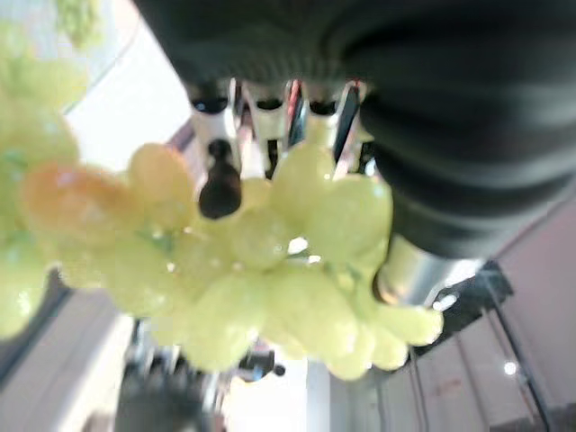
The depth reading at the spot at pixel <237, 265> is 9.9 cm.
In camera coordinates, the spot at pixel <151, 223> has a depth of 9.7 cm.
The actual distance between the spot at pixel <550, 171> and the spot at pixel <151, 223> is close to 10.4 cm.
